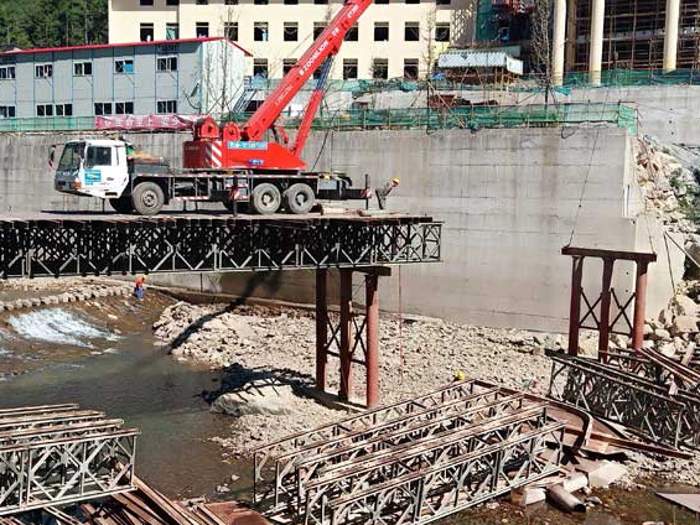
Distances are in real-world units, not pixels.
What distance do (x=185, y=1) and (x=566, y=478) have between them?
47.5 metres

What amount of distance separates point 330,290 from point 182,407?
12470mm

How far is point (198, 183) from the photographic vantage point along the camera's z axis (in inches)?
929

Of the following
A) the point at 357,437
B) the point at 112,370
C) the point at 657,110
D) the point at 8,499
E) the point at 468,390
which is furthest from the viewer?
the point at 657,110

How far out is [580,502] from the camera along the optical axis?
57.7 ft

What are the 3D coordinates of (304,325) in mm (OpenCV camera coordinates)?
(-1809, 2447, 33675)

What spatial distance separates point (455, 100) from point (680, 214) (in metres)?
11.9

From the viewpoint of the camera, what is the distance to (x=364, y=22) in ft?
189

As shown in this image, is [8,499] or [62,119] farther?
[62,119]

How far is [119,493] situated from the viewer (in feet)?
46.5

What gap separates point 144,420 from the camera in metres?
22.9

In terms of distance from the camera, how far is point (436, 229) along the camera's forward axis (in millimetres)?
32843

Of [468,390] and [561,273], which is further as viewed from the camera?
[561,273]

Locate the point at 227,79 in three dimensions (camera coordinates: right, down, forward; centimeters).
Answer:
(-702, -1045, 4878)

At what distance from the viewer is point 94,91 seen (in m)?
49.0

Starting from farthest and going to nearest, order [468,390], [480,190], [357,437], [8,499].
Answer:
[480,190] → [468,390] → [357,437] → [8,499]

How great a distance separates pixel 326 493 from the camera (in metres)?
15.0

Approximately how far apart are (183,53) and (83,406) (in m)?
28.1

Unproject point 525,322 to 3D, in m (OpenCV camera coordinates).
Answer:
(6.37, 2.19, 32.20)

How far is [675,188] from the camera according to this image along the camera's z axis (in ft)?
114

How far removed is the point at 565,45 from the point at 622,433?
117ft

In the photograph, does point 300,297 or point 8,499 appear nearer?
point 8,499

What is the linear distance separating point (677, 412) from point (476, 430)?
5.98m
